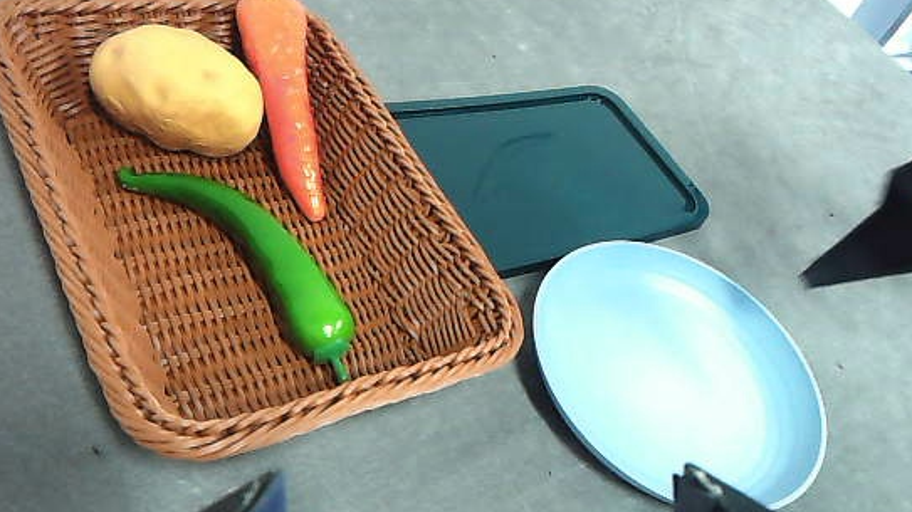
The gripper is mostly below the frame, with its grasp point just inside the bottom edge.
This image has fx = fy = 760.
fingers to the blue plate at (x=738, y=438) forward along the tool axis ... 31.2 cm.
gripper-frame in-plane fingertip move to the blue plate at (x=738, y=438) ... 16.0 cm right, 15.5 cm down.
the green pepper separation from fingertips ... 30.2 cm.
